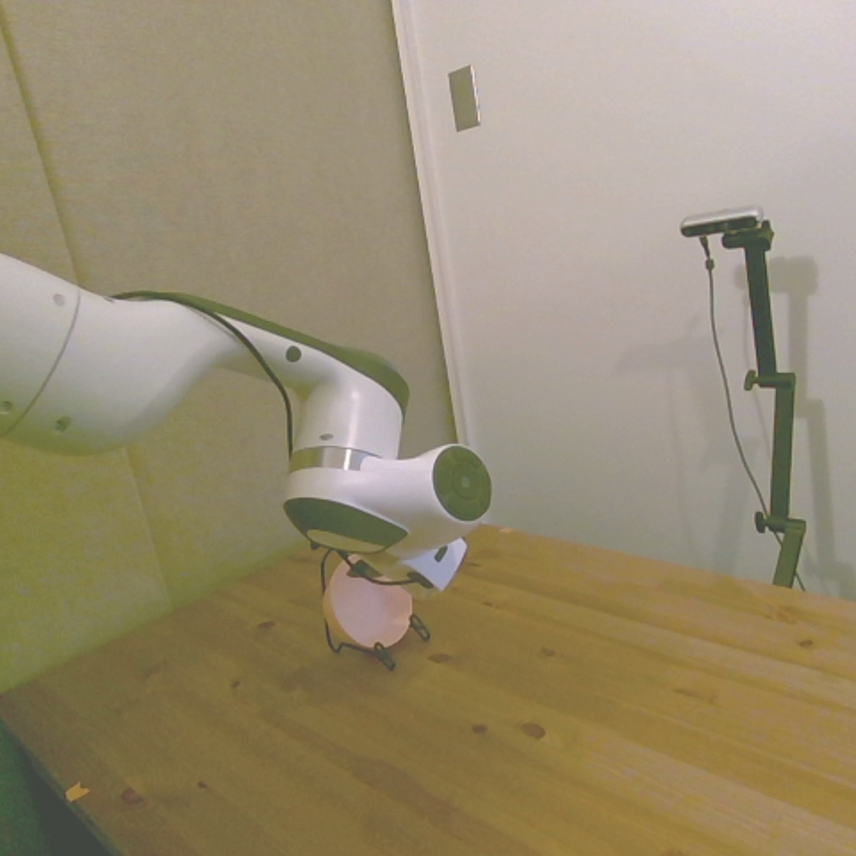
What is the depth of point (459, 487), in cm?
60.9
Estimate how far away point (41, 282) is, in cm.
42.7
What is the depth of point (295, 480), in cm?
60.0
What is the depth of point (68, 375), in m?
0.426
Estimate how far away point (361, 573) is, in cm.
85.9
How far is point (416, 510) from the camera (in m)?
0.602
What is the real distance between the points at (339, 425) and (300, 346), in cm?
7.5
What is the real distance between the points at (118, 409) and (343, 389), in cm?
20.4
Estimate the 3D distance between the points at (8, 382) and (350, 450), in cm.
25.5
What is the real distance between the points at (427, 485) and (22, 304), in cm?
31.2
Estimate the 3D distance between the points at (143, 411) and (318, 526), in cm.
17.9
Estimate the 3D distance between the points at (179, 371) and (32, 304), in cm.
9.8
